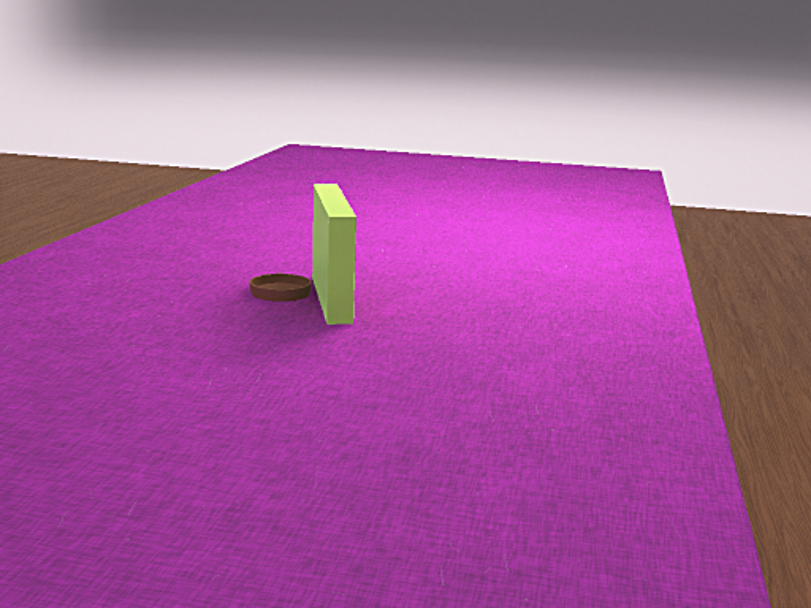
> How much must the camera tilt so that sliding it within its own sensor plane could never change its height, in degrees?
73
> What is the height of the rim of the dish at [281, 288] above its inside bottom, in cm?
1.0
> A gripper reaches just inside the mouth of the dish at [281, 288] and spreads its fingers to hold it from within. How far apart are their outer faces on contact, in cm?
5.9
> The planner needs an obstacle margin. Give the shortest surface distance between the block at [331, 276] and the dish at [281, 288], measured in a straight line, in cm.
0.7
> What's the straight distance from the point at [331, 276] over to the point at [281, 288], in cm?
12.4
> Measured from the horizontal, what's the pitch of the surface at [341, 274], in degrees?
90
